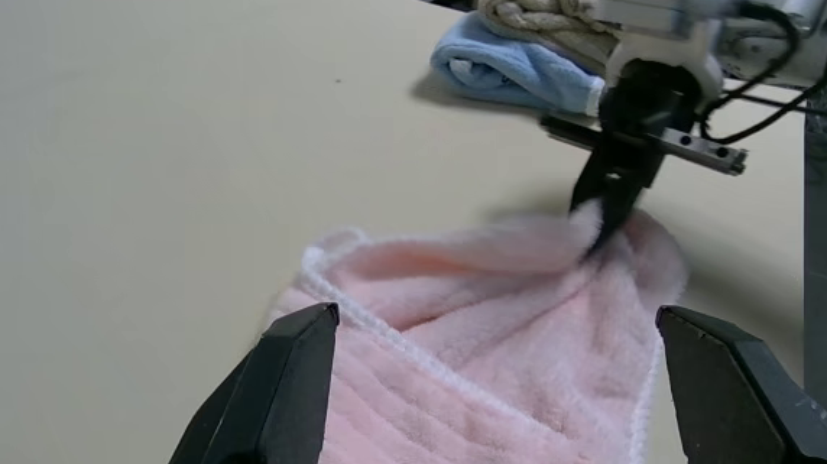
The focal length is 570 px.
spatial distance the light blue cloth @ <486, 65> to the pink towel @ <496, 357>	33 cm
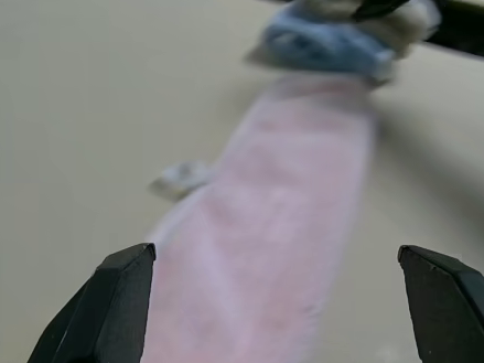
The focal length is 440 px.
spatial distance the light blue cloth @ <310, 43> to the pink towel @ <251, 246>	34 cm
